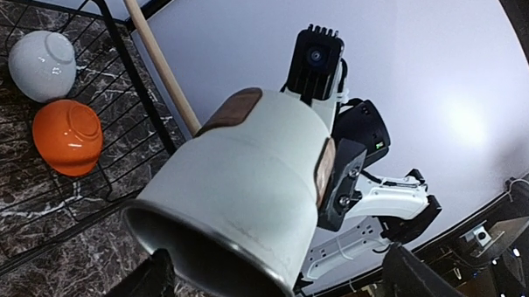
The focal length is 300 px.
> If you stood in front of the camera facing into its lens, which hand would be on the side of the orange bowl located at (66, 126): right or left?
right
> If the robot turned its wrist camera as little as possible so that the dish rack located at (47, 207) ended up dead centre, would it turn left or right?
left
> To set a cup down as far from the orange bowl located at (66, 126) as possible, which side of the image should it go on, left or right?
right
> In a 1x2 grid whose cells are indexed by decreasing x, which cell contains the dish rack located at (47, 207), column 1 or column 0?
column 1
